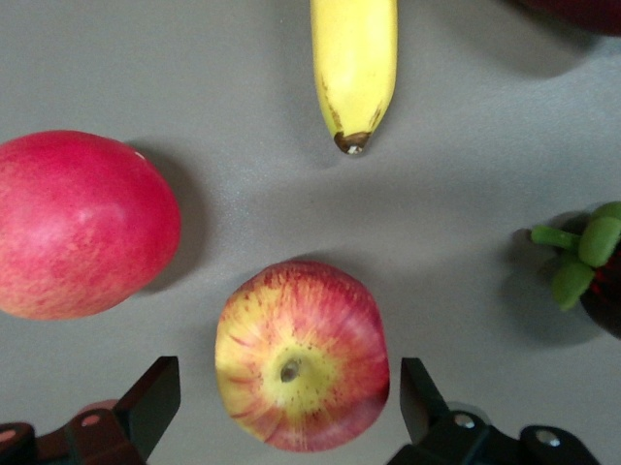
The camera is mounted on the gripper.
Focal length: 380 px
| the banana @ [354, 31] lateral side relative to the gripper | Right. |
| fingertips → the apple @ [303, 373] | 3.8 centimeters. |
| the banana @ [354, 31] depth from viewpoint | 14.8 centimeters. |
| Cam view up-or-down from the tool axis for the banana @ [354, 31] | Up. |
